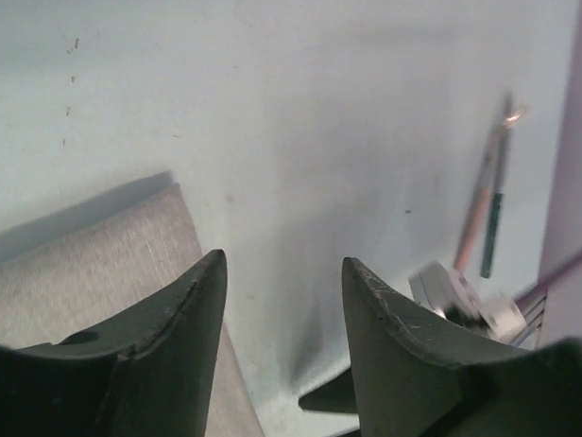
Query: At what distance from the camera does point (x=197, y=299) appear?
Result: 10.2cm.
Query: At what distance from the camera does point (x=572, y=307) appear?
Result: 70.8cm.
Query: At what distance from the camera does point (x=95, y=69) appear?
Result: 19.5cm.
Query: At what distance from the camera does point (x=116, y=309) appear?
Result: 23.1cm.
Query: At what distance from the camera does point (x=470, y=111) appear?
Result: 42.2cm.
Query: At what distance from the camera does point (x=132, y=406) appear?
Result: 6.1cm.
